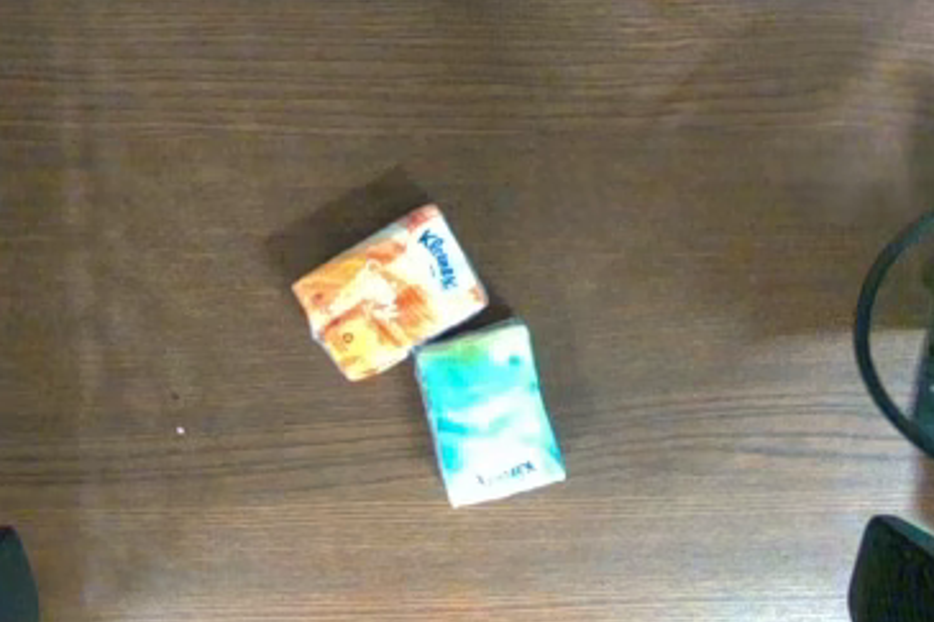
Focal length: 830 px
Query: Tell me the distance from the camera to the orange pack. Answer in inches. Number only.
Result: 14.7
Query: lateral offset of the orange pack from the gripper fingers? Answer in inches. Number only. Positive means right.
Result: -1.0
